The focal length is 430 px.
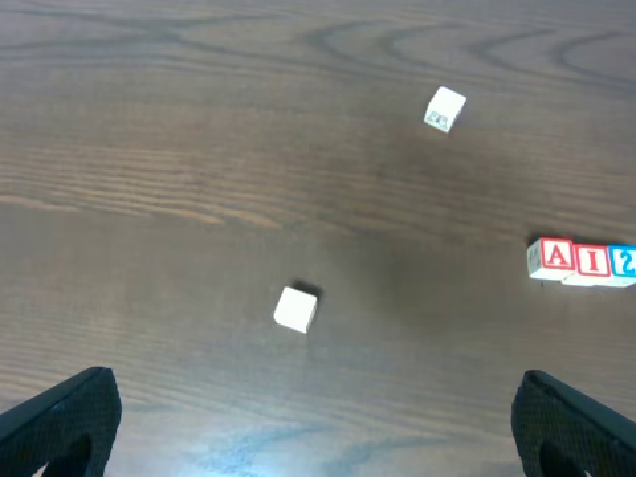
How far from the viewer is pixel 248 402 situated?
385 millimetres

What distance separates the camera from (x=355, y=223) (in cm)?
44.2

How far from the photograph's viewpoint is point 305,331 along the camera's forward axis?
40.4 centimetres

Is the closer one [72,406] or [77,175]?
[72,406]

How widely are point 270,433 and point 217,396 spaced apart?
5.8 cm

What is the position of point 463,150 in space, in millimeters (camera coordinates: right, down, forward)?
(157, -95, 467)

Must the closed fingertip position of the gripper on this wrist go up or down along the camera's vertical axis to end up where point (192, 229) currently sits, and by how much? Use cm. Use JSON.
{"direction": "up", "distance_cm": 4.3}

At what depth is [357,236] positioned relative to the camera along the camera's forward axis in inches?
17.19

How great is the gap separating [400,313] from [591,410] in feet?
1.11

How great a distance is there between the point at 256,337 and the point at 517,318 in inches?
9.64

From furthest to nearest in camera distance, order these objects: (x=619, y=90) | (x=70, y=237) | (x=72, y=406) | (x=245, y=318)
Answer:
(x=619, y=90), (x=70, y=237), (x=245, y=318), (x=72, y=406)

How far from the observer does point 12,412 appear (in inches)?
2.74

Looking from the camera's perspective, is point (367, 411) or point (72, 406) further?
point (367, 411)

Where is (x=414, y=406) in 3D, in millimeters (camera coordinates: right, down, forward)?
(85, 148, 379)

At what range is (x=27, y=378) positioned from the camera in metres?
0.40

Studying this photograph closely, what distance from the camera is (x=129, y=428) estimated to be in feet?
1.25

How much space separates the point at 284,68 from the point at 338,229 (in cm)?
21.9

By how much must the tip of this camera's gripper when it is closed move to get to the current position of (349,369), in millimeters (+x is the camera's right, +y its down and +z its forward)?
(31, 85, 297)

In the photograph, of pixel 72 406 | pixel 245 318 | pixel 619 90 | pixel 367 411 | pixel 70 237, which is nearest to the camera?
pixel 72 406

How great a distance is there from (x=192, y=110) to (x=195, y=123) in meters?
0.02

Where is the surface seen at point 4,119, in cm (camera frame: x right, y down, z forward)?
(-37.4, -14.2, 50.4)

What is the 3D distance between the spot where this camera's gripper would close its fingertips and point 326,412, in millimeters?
309

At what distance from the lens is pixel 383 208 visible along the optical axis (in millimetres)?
446

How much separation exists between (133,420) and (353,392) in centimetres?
19.9

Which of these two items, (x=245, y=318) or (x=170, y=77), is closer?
(x=245, y=318)

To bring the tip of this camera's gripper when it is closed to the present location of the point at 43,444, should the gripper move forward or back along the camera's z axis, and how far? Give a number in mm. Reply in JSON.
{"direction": "back", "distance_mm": 25}

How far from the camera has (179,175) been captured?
46.9 cm
